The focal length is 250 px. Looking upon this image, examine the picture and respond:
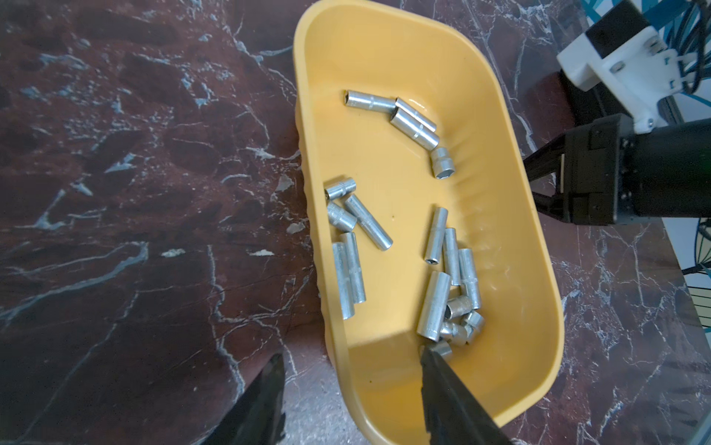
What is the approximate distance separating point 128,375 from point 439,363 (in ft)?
0.508

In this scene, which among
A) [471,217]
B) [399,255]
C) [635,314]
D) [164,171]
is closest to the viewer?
[164,171]

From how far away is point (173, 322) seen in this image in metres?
0.140

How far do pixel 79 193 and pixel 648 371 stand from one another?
58.7 cm

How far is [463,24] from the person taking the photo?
1.045 feet

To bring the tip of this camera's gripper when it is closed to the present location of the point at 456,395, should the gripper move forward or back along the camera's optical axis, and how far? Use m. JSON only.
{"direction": "back", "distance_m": 0.025}

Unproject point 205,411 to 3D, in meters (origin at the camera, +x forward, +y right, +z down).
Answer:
(0.137, -0.083, 0.098)

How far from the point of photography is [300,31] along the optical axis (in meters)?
0.136

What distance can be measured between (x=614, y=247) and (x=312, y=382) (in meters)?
0.437

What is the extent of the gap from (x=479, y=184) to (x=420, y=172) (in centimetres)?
5.1

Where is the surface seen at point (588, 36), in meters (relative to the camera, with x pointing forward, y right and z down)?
(0.194, 0.183, -0.135)

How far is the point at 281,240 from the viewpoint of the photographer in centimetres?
17.3

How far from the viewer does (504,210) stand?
0.655 ft

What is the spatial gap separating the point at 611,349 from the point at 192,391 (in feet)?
1.405

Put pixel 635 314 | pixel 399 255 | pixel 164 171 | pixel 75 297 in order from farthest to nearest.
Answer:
pixel 635 314 > pixel 399 255 > pixel 164 171 > pixel 75 297

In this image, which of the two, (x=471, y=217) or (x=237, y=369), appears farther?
(x=471, y=217)

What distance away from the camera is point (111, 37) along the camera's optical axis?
158 mm

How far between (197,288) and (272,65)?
16.5 cm

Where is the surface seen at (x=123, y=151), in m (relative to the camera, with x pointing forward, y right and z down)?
(0.148, -0.138, -0.039)

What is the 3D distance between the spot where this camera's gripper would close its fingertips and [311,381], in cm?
8.6

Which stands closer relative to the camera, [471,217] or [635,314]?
[471,217]

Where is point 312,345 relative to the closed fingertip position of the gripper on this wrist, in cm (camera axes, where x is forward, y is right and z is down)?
(7.1, -2.8, 2.7)

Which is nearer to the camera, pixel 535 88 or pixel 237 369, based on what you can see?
pixel 237 369

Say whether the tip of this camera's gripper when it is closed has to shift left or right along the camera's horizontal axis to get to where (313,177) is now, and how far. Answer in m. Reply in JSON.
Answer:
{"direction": "left", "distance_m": 0.020}

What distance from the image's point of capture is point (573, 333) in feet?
0.897

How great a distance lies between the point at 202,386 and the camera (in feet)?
0.456

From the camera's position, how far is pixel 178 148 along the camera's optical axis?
0.160 metres
